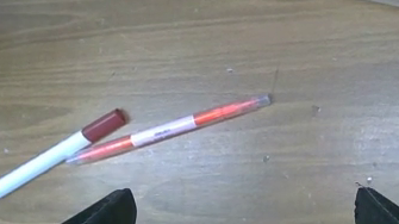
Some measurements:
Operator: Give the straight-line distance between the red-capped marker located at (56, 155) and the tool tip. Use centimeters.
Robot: About 24.4cm.
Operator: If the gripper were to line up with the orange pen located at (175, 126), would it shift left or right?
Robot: Hmm, left.
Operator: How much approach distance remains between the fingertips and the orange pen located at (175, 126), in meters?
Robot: I'd say 0.139m.
